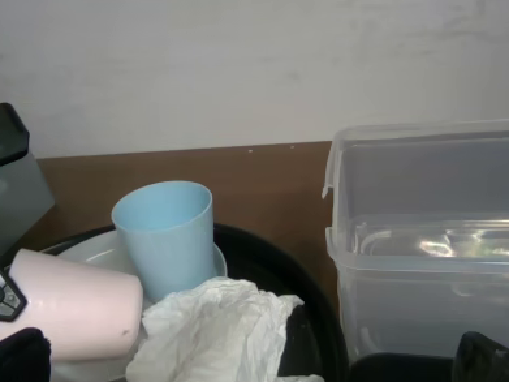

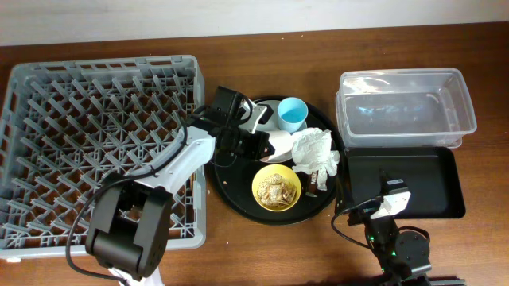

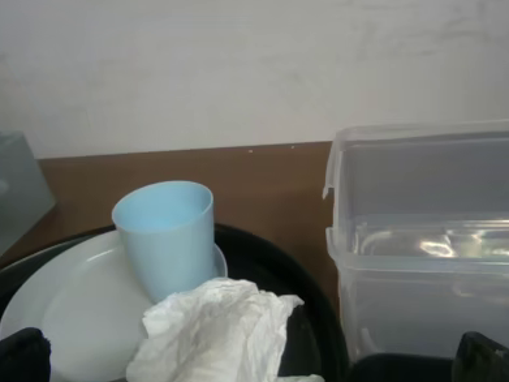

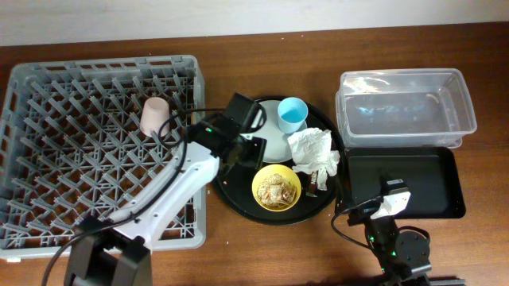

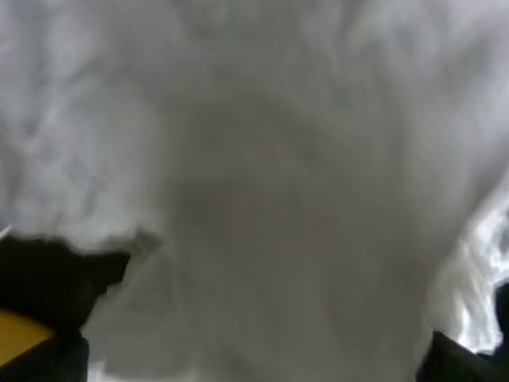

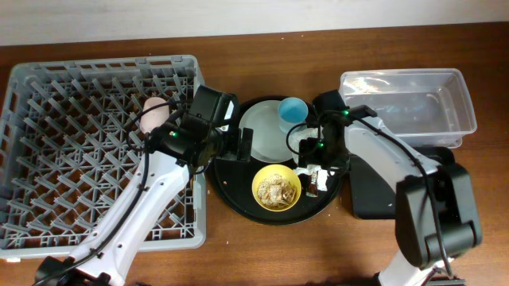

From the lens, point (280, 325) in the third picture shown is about 0.261 m away.
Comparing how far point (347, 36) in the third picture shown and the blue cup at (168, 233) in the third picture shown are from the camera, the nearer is the blue cup at (168, 233) in the third picture shown.
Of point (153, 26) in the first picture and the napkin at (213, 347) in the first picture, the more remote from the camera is point (153, 26) in the first picture.
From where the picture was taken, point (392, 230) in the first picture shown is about 0.397 m away.
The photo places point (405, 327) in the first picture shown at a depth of 0.236 m.
